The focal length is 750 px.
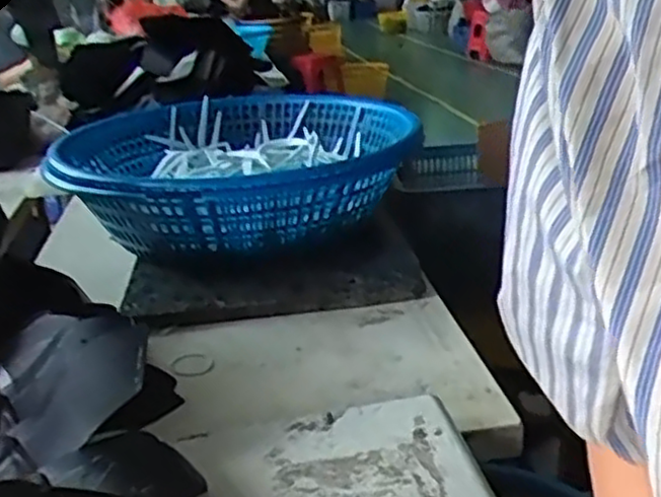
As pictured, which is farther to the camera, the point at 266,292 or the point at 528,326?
the point at 266,292

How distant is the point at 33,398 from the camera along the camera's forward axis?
59.4cm

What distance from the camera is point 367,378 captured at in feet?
2.554

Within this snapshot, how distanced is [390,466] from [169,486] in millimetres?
167

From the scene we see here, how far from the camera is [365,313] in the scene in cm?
89.4

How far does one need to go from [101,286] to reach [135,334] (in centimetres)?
74.2

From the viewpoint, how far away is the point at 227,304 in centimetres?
91.1

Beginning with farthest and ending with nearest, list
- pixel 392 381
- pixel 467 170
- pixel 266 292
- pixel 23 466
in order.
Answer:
pixel 467 170 → pixel 266 292 → pixel 392 381 → pixel 23 466

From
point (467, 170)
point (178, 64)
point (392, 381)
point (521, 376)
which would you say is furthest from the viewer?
point (467, 170)

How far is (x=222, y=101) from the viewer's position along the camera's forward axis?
1271mm

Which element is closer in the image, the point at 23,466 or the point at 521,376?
the point at 23,466

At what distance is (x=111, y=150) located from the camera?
4.005 ft

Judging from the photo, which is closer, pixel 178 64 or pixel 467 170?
pixel 178 64

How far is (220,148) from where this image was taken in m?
1.202

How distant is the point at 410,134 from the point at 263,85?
41.9 cm

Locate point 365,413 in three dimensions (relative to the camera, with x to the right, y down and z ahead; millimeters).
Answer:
(30, 141, 644)

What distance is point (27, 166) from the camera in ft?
5.374

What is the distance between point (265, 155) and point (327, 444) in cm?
65.4

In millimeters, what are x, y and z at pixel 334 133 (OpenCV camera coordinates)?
(6, -189, 1234)

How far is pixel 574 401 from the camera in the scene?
0.295 metres

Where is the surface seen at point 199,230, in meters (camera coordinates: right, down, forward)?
(-0.164, -0.022, 0.939)

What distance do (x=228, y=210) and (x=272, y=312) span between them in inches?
5.35

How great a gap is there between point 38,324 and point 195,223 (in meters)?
0.341
